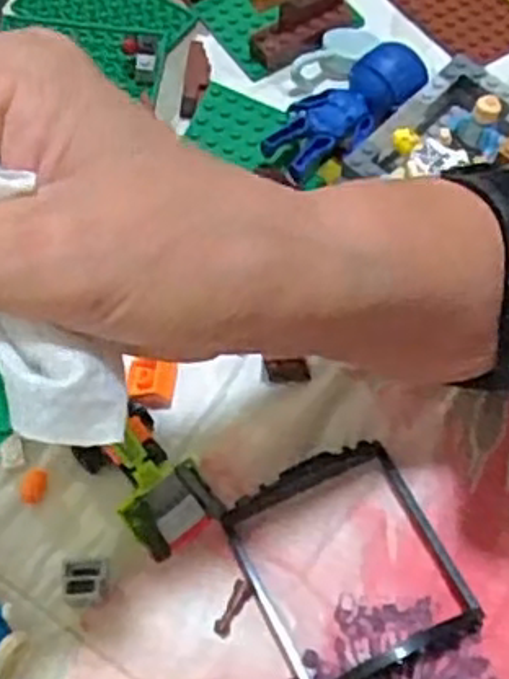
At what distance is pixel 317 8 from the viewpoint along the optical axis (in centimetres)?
44.2

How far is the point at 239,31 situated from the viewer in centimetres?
45.3

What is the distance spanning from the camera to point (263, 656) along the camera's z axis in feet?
1.07

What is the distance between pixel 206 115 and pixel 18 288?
0.776 feet

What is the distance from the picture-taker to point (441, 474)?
358 millimetres

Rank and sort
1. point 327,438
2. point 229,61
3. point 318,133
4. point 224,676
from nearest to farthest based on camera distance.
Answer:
point 224,676, point 327,438, point 318,133, point 229,61

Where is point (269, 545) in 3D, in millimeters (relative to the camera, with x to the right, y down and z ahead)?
(5, 71, 343)

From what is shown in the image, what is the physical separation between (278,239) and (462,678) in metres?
0.18

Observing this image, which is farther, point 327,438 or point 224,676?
point 327,438

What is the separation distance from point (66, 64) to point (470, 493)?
0.22 m

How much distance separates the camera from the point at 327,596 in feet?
1.10

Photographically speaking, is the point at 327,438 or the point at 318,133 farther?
the point at 318,133

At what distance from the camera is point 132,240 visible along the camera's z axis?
0.679 feet

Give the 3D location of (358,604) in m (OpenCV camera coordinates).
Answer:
(0.034, 0.088, 0.336)

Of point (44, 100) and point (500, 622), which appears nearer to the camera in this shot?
point (44, 100)

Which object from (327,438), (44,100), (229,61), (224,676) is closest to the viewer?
(44,100)

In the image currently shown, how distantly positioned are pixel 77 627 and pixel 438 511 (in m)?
0.13

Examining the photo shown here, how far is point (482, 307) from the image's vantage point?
281 millimetres

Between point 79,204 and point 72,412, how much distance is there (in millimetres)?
47

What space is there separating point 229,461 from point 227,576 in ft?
0.14

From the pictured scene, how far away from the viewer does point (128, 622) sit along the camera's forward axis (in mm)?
331

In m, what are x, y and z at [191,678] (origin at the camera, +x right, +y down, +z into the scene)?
(-0.021, 0.109, 0.322)

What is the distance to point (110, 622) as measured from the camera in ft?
1.08
